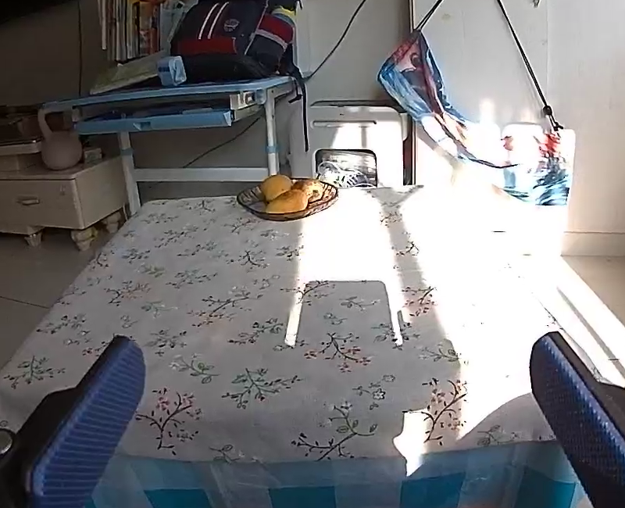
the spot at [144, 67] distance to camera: 1.41 m
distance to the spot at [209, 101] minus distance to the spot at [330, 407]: 1.02 m
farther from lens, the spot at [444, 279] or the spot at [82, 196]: the spot at [82, 196]
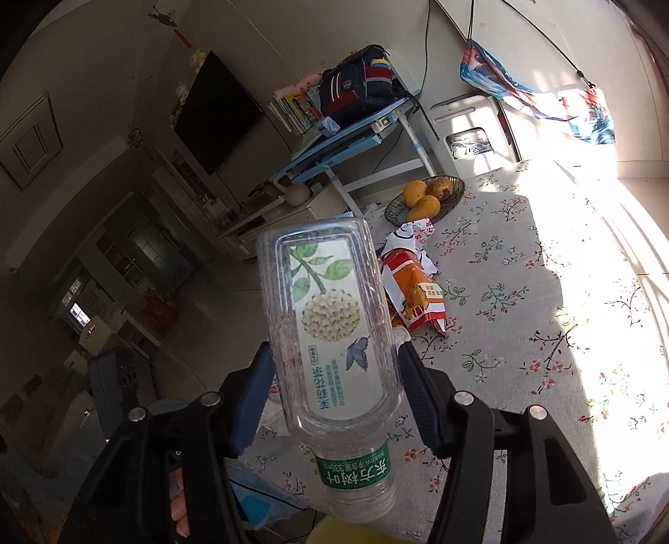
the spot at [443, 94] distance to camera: 0.99 m
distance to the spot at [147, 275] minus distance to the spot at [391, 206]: 3.52 m
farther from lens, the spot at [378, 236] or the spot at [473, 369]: the spot at [378, 236]
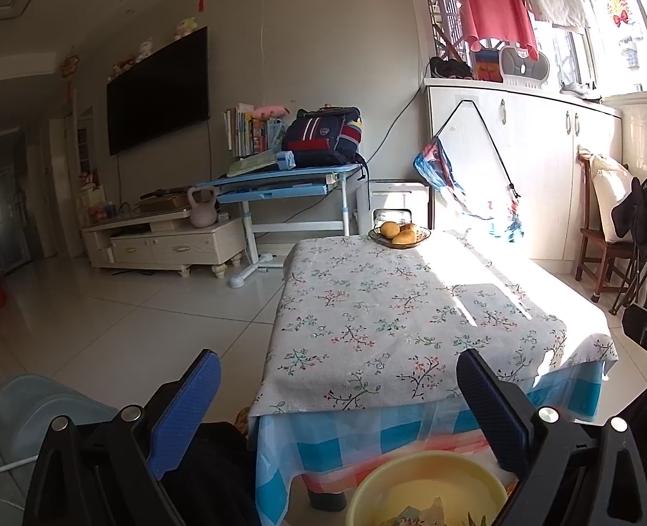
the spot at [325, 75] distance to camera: 1.45 m
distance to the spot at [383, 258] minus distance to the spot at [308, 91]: -0.91 m
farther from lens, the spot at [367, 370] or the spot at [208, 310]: the spot at [208, 310]
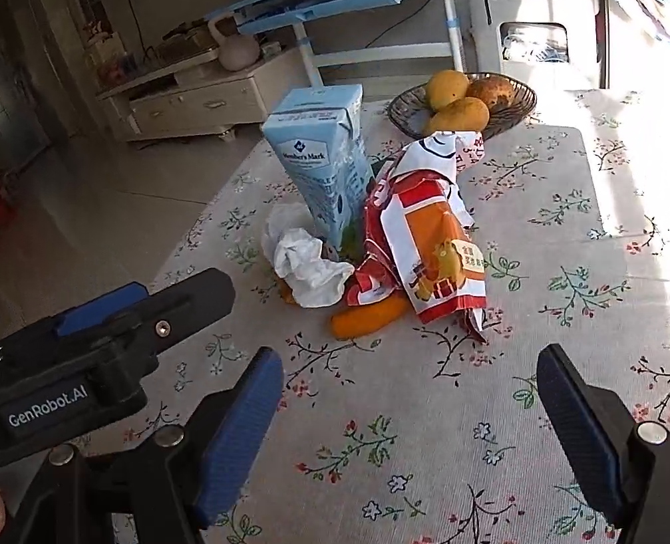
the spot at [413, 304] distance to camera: 0.22 m
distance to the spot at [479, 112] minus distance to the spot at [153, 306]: 0.21 m
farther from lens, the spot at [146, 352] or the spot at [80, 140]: the spot at [80, 140]
